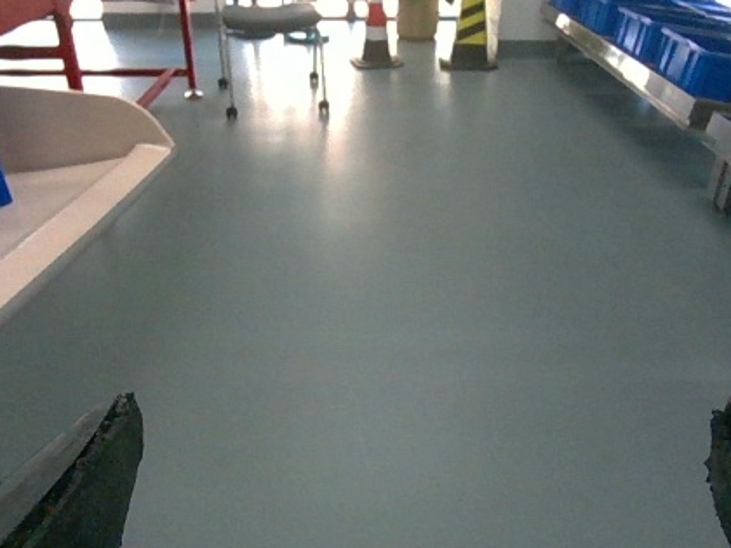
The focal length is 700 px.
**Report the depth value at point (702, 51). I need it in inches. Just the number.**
90.5

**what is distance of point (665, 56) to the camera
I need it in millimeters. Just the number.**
2556

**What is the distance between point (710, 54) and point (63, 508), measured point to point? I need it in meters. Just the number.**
2.616

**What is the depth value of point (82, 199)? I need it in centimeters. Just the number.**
30.7

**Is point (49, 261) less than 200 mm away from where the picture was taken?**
no

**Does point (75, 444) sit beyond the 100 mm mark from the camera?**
no

